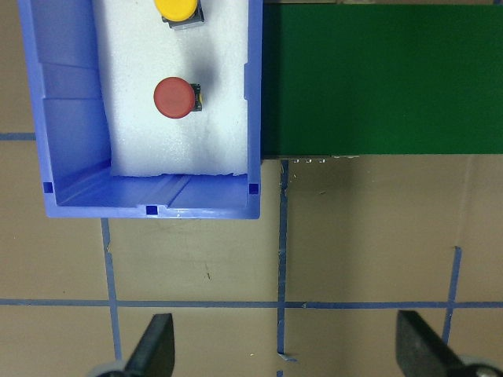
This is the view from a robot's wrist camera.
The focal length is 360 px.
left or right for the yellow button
Left.
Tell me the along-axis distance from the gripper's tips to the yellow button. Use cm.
18.7 cm.
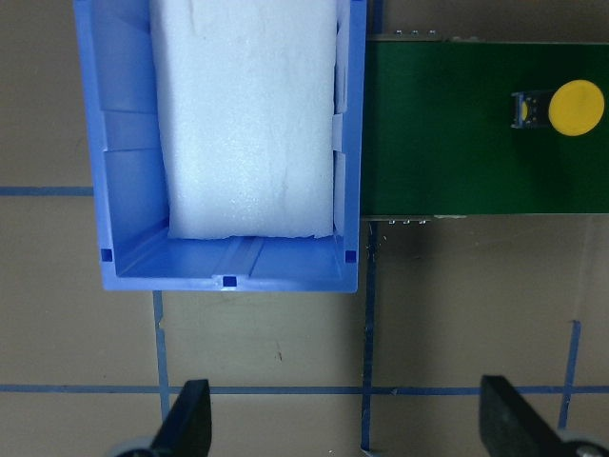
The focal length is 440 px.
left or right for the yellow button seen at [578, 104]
Right.
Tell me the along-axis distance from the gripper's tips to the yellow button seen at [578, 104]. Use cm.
17.5 cm.
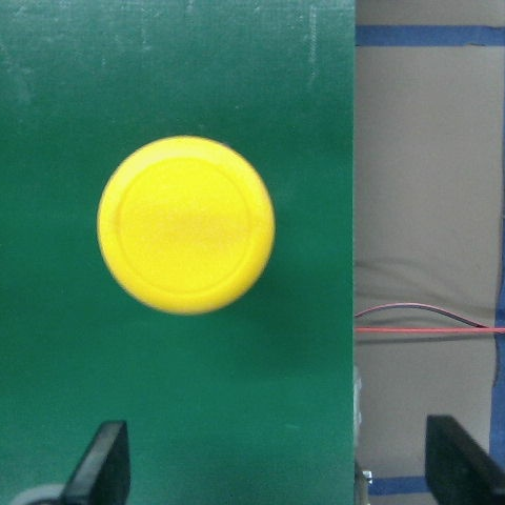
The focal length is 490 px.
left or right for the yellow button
Left.
